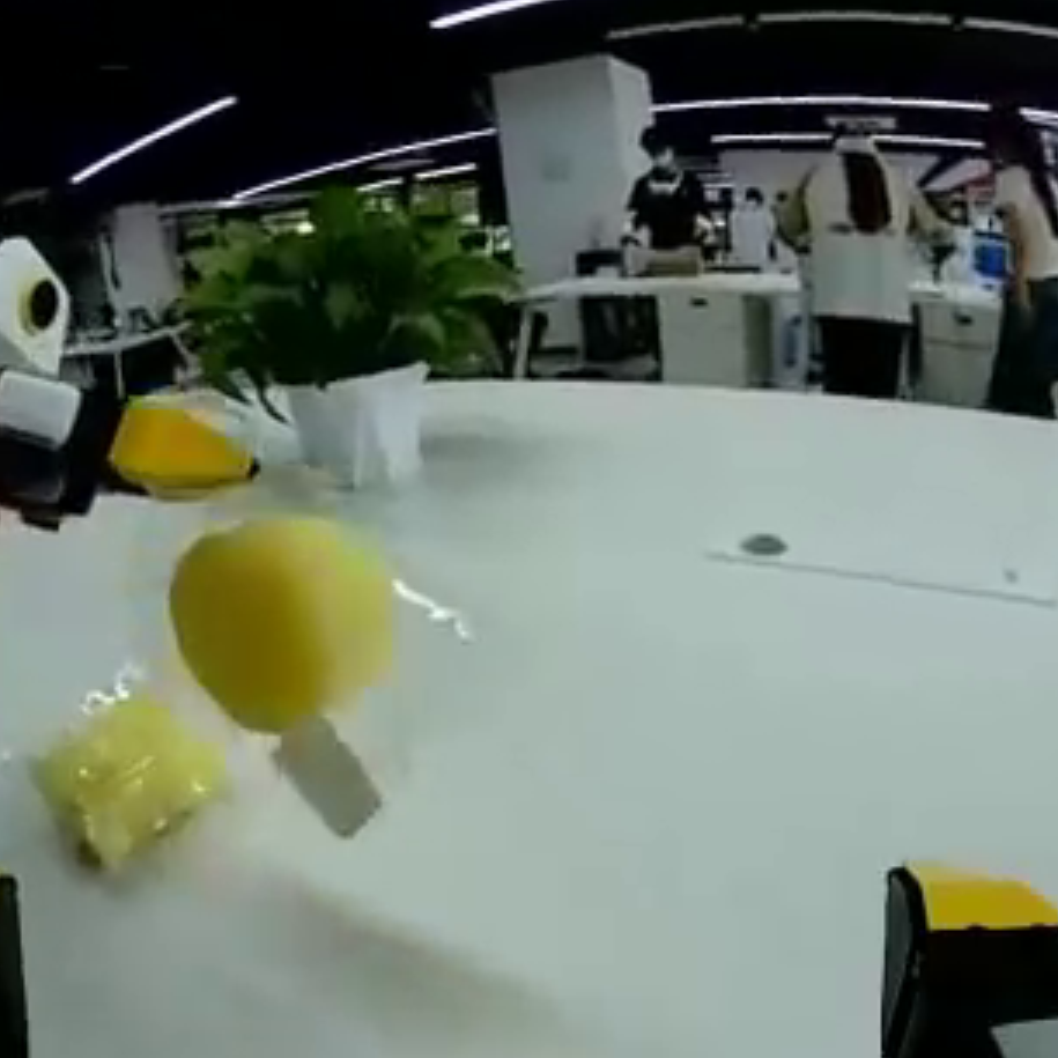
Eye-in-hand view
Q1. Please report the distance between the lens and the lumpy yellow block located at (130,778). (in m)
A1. About 0.328m

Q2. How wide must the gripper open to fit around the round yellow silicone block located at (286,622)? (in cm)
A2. About 7.7cm

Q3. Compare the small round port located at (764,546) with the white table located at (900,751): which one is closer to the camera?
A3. The white table

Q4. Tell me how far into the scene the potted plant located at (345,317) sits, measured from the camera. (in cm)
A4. About 68.1cm

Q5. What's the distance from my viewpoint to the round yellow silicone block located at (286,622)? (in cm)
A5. About 22.4cm

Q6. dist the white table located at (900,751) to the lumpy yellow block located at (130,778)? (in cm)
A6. About 39.3cm

